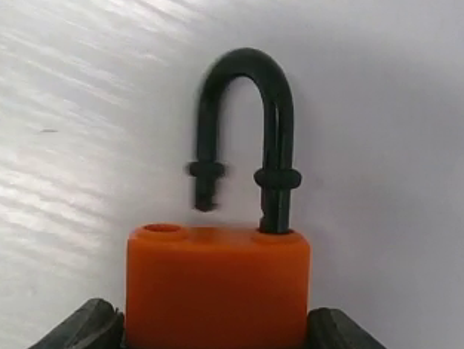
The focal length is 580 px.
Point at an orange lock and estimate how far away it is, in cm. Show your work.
Pixel: (218, 296)
Edges: (134, 232), (299, 234)
Apparent size = √((299 − 134)² + (234 − 232)²) = 165 px
True size ≈ 3.8 cm
Depth = focal length × true size / apparent size = 580 × 3.8 / 165 = 13.4 cm
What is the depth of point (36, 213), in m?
0.159
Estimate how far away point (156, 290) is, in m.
0.130
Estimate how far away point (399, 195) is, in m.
0.162
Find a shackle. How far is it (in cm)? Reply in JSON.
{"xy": [277, 177], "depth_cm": 13.9}
